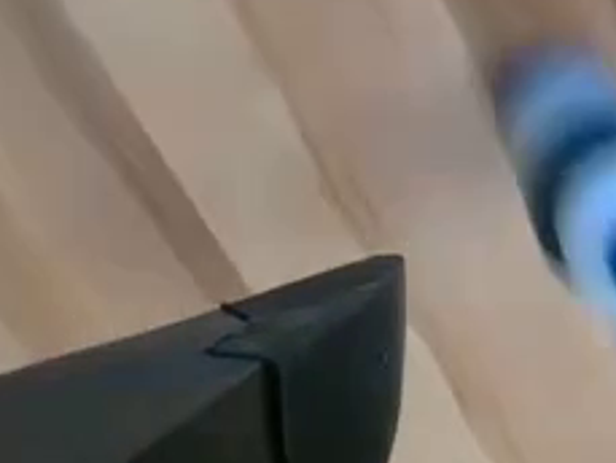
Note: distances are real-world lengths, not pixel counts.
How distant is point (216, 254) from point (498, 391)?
97mm

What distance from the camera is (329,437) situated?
7.7 cm

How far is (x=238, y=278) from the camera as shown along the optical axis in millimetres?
266

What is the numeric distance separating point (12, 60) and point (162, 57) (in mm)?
39

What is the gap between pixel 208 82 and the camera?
0.24m

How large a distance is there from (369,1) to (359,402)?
16.3cm

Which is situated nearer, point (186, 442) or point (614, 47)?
point (186, 442)

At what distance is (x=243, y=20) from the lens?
9.16 inches

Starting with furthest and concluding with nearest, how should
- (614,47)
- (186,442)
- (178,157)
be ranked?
(178,157) → (614,47) → (186,442)

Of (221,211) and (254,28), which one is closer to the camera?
(254,28)

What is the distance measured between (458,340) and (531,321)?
0.075ft

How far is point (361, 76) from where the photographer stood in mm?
236

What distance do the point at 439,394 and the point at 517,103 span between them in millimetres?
97

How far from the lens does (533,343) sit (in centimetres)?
26.5

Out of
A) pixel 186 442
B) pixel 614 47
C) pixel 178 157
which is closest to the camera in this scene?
pixel 186 442

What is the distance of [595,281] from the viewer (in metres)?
0.15

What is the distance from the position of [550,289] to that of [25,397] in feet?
0.71

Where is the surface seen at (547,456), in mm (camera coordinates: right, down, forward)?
(78, 73, 282)

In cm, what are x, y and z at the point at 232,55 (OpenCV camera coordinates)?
(-1.9, -4.7, 23.7)

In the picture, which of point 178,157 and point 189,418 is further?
point 178,157

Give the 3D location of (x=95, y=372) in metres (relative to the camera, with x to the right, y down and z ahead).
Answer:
(-0.014, 0.010, 0.066)

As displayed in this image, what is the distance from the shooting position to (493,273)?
0.843 feet

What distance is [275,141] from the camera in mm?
246
